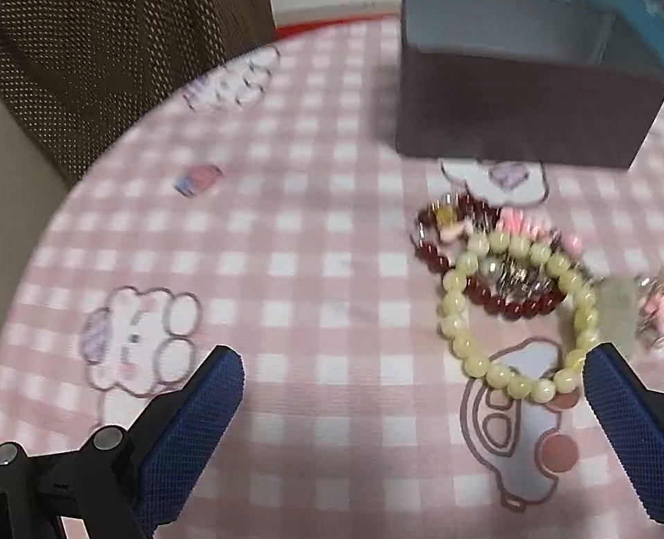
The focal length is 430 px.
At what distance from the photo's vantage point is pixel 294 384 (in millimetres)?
164

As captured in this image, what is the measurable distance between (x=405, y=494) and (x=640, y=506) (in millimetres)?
93

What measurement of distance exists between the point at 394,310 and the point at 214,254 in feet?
0.29

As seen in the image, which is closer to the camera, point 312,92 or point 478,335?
point 478,335

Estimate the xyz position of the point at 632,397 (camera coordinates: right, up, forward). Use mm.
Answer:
(65, -31, 76)

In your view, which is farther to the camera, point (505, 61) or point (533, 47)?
point (533, 47)

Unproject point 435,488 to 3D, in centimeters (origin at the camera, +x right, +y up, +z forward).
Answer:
(3.3, -7.9, 13.7)

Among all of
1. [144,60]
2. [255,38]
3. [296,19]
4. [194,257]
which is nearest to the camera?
[194,257]

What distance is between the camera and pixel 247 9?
791 millimetres

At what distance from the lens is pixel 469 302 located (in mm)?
176

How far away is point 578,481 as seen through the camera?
0.13 metres

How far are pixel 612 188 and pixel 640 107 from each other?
51mm

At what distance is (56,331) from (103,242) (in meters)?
0.06

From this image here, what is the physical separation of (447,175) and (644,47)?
14.4cm

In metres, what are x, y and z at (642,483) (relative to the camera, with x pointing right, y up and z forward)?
(0.062, -0.049, 0.066)

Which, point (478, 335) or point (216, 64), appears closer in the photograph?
point (478, 335)

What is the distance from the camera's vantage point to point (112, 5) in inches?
20.82

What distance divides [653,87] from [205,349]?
24.6 cm

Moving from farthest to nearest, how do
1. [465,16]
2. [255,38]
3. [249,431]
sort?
[255,38] → [465,16] → [249,431]

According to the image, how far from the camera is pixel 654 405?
7.0 cm

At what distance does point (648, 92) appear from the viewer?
159 mm

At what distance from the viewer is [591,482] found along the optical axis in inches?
4.99

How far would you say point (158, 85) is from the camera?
63.4 centimetres
